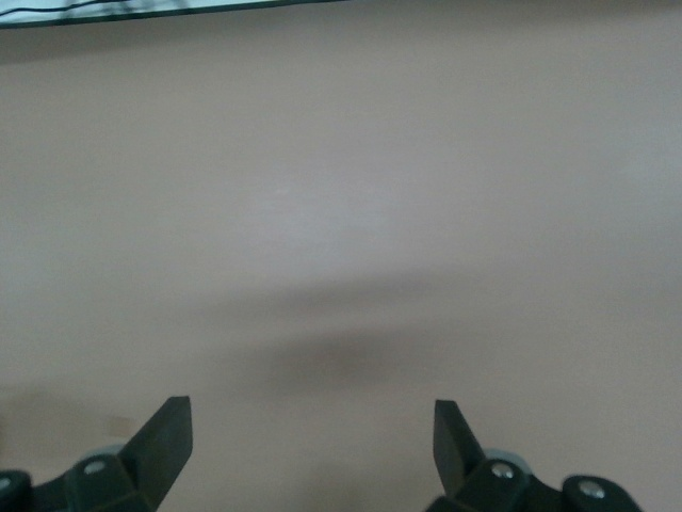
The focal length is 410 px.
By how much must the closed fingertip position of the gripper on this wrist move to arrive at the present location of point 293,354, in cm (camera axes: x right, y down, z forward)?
(-4.7, 5.2, 31.3)

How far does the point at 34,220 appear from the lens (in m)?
0.463

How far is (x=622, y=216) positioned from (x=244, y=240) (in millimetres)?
448

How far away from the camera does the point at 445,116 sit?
47.7cm

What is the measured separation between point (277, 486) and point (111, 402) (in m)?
0.215

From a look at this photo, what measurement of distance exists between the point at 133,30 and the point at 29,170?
7.76 inches

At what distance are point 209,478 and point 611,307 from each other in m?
0.515

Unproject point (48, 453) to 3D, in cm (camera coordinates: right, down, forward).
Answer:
(-33.8, 22.5, 46.8)

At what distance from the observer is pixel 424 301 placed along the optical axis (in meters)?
0.481

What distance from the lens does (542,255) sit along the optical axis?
0.485 m

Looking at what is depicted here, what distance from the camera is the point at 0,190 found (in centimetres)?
46.1

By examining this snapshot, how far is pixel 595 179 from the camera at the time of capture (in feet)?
1.592

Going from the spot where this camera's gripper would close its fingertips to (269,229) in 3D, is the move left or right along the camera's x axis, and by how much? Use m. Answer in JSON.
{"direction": "left", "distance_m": 0.075}

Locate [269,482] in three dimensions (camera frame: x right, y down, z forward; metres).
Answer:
(-0.087, 0.262, 0.478)

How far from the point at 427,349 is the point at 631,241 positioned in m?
0.276

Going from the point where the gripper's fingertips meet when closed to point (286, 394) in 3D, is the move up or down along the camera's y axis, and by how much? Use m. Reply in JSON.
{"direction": "down", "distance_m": 0.098}

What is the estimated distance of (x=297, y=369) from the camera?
1.565 feet

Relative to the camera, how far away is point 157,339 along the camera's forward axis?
18.53 inches

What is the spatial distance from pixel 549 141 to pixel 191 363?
49.1 centimetres

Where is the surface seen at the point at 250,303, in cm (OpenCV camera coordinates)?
(-10.6, 5.3, 47.4)

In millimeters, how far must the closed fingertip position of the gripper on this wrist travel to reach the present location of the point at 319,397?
331

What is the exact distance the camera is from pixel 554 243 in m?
0.485
